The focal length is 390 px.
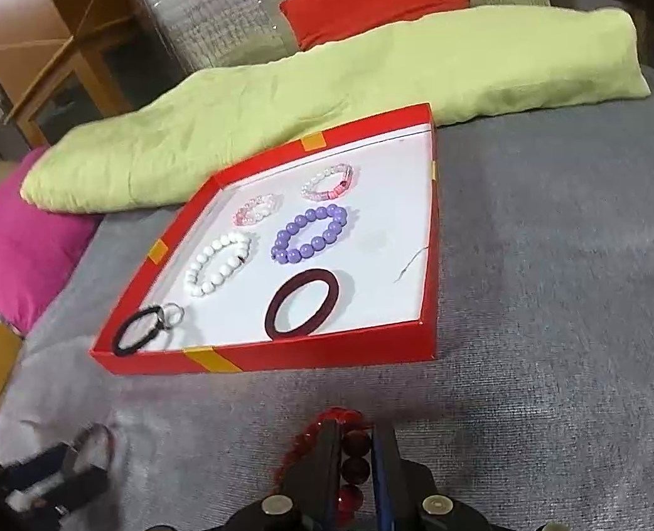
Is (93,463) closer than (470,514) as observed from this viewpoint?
No

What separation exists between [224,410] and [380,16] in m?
0.822

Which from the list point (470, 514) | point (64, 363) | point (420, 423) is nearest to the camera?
point (470, 514)

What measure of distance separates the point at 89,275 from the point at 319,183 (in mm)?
374

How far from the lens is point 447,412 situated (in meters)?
0.150

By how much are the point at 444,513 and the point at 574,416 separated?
94mm

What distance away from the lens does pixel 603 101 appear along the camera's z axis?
12.11 inches

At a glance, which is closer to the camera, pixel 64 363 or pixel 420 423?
pixel 420 423

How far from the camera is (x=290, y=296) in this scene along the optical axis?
0.793 ft

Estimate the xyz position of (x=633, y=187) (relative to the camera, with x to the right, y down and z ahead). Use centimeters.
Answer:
(21.2, -6.6, 20.6)

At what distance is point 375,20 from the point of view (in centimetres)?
71.4

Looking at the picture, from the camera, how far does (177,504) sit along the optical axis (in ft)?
0.540

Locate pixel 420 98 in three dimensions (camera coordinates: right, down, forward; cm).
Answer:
(8.9, -17.0, 35.3)

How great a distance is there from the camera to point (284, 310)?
23.4 cm

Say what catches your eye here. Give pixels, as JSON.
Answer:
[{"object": "red bead bracelet", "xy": [348, 467]}]

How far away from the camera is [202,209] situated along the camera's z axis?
0.422 meters

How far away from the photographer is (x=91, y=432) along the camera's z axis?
24.1 centimetres

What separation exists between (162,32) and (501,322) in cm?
113.7
